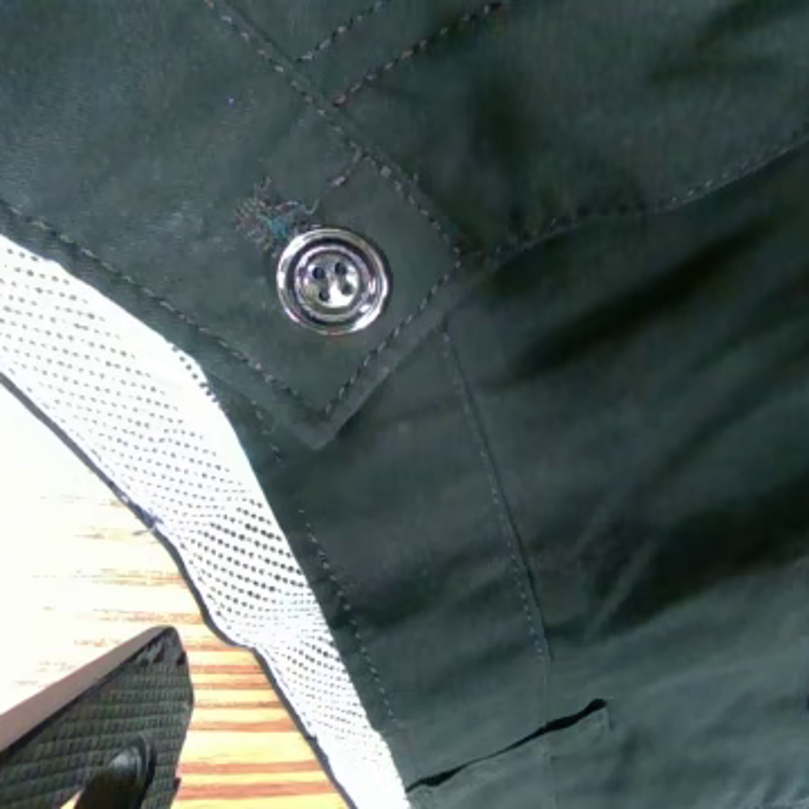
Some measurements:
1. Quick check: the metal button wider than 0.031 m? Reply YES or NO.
NO
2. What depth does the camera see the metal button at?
Close to 0.110 m.
